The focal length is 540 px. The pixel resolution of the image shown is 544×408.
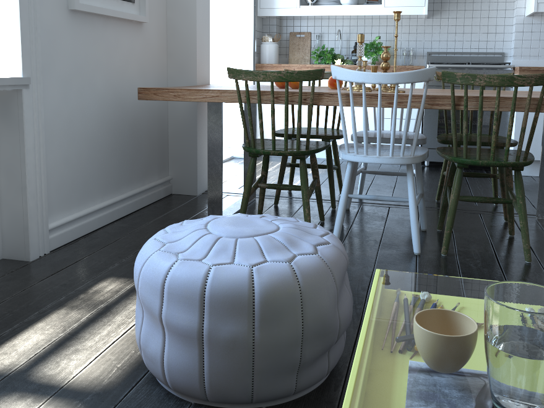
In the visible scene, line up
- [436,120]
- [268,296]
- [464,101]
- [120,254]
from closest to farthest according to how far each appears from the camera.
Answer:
[268,296]
[464,101]
[120,254]
[436,120]

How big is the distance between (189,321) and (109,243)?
1.42m

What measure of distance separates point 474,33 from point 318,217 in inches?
117

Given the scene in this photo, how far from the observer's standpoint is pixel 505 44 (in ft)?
16.0

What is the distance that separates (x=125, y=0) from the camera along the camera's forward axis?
2880 millimetres

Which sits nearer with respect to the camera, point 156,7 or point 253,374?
point 253,374

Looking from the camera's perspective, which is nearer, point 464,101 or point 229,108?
point 464,101

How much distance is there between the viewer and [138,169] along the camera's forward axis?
3.20 meters

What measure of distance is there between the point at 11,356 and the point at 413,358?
8.60 metres

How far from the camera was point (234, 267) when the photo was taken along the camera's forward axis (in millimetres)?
1315

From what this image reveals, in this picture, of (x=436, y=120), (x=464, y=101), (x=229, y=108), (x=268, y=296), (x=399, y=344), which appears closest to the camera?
(x=268, y=296)

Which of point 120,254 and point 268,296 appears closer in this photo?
point 268,296

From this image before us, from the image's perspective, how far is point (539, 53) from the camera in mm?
4683

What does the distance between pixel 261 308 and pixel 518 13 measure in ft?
14.7

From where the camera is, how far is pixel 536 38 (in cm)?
466

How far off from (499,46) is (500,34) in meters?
0.11

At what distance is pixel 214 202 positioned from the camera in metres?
2.91

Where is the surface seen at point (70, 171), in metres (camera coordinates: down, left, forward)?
(-0.16, 0.95, 2.59)

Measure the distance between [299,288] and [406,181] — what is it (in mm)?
2968

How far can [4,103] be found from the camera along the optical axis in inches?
87.5

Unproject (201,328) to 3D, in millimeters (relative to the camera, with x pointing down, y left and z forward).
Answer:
(283, 161, 1295)

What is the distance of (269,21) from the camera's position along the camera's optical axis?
527cm

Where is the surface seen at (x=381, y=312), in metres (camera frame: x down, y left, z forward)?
(1.74, -1.77, 8.98)
